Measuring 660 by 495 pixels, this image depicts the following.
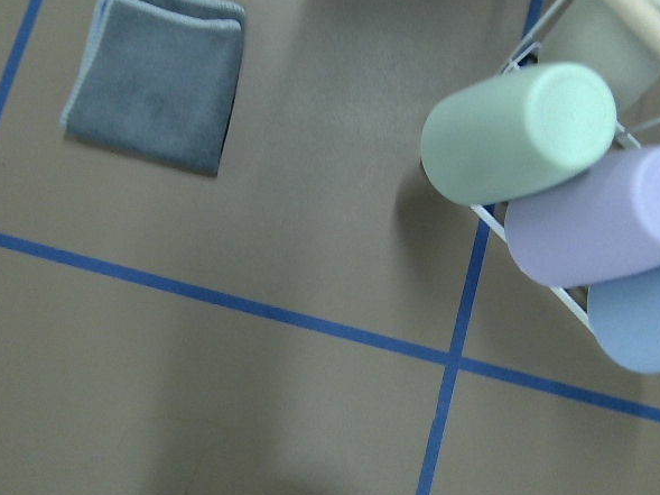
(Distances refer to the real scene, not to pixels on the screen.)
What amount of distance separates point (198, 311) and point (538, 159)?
0.263 meters

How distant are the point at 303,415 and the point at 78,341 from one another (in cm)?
17.9

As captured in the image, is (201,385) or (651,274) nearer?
(651,274)

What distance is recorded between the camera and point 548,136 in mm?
258

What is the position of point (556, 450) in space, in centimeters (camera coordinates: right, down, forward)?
(17.2, 15.5, 39.6)

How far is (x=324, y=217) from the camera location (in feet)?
1.341

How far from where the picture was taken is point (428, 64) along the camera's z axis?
0.425 meters

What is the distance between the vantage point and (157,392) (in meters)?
0.389

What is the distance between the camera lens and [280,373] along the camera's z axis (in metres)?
0.394

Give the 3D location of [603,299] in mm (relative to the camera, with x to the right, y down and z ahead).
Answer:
(176, 33, 335)

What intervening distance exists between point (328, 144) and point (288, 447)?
236 millimetres

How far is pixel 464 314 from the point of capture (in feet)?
1.327

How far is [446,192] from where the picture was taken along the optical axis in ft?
1.137

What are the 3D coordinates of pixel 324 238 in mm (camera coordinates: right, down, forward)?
(-4, -7, 407)

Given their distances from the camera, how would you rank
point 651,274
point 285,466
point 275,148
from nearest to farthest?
point 651,274, point 285,466, point 275,148

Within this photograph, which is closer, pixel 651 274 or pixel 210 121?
pixel 651 274

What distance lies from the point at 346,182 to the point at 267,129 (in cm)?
7.7

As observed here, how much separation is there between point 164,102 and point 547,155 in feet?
0.937

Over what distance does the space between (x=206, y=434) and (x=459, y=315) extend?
213 millimetres

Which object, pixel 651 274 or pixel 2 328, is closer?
pixel 651 274

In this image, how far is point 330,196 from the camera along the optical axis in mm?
411

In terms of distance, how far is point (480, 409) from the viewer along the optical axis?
1.302ft

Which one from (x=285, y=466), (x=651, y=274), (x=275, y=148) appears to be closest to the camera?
(x=651, y=274)
